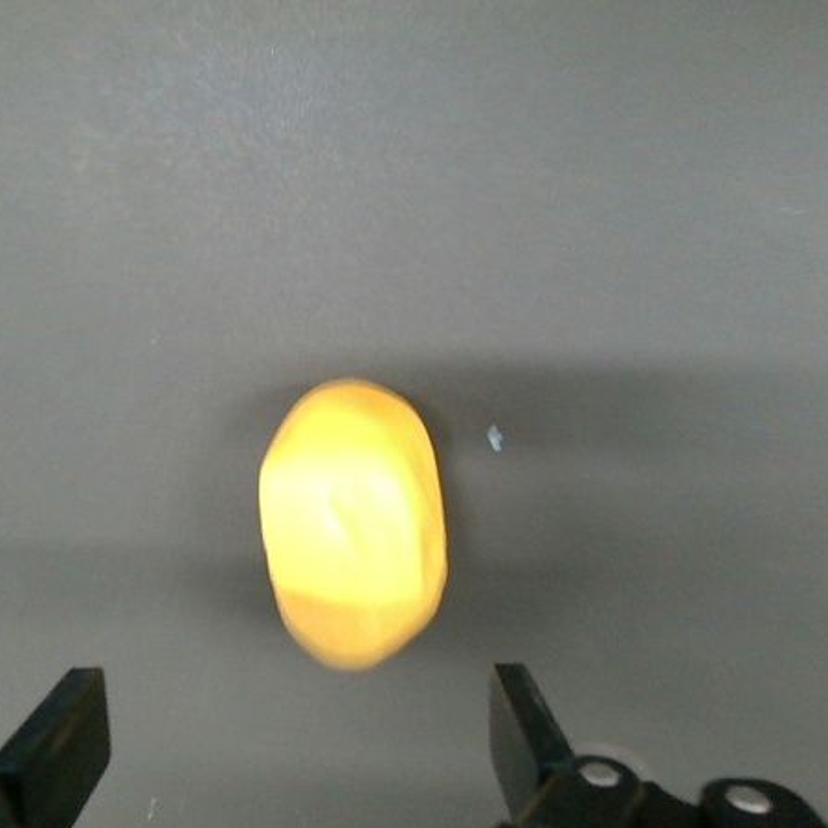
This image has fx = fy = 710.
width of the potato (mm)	58
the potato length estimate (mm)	95
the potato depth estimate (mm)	213
